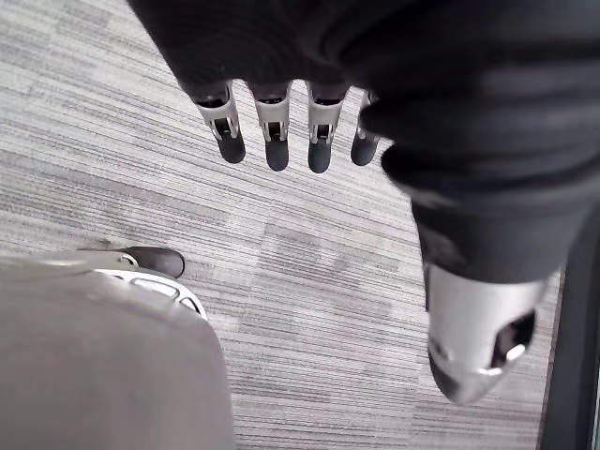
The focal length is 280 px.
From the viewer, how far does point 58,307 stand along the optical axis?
0.18m

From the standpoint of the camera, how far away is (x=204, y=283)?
1.837 ft

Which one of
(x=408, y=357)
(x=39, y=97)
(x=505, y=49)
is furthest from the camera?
(x=408, y=357)

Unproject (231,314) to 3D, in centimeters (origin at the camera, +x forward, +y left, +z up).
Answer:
(57.0, 15.5, -16.3)

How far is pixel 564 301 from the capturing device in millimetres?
851

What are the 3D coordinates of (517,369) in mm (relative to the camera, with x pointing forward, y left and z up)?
(777, -572, -374)

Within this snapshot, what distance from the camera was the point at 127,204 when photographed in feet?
1.73

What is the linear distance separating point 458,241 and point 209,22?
78mm

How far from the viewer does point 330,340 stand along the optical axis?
2.071ft

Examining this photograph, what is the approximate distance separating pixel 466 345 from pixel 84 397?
0.567ft

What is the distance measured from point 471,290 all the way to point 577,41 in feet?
0.17

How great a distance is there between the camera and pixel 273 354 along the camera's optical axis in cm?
59.1

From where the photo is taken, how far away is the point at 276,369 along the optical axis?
591 millimetres

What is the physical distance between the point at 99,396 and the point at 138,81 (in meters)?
0.59

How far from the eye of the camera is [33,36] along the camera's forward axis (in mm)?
496

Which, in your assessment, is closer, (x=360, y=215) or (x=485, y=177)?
(x=485, y=177)

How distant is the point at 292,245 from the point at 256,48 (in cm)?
54.8

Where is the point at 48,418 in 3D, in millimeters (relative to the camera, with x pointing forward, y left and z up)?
(123, 115, -82)

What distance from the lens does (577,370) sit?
773 millimetres

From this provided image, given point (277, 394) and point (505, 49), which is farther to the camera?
point (277, 394)

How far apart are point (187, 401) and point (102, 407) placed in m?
0.06

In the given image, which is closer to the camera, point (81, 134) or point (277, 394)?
point (81, 134)

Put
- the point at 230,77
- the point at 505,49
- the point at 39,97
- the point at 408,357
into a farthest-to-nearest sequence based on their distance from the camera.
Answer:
1. the point at 408,357
2. the point at 39,97
3. the point at 230,77
4. the point at 505,49
